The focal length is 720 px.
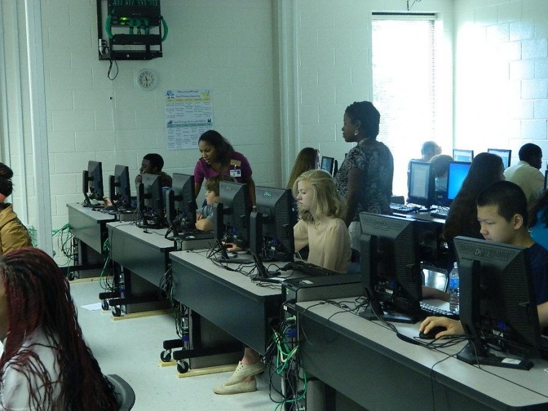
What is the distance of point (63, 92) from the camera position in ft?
23.1

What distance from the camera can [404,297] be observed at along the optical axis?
268 cm

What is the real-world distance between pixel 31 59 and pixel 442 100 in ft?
17.4

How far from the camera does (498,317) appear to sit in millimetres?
2174

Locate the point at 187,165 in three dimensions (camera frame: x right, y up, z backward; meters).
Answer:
(-0.91, 0.42, -7.57)

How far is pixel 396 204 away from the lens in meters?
6.82

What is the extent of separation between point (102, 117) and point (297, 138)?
2.06 meters

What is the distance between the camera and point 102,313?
565 centimetres

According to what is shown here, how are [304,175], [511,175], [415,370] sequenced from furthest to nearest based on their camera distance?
[511,175] > [304,175] > [415,370]

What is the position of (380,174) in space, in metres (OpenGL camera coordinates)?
(0.65, 0.19, -4.41)

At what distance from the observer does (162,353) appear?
4.42 metres

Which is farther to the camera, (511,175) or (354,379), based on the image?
(511,175)

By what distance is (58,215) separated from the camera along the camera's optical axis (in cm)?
718

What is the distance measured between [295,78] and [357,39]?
862 mm

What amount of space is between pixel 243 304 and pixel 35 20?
236 cm

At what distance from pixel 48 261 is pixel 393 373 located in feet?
3.98

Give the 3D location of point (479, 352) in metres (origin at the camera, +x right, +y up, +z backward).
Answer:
(0.62, -0.45, -2.19)

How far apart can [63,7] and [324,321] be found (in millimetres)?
5324

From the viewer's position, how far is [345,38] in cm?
793

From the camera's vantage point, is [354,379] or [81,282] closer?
[354,379]

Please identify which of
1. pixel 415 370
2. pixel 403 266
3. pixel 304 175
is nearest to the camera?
pixel 415 370

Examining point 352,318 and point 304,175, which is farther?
point 304,175

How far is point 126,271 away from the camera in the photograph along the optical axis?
558 cm
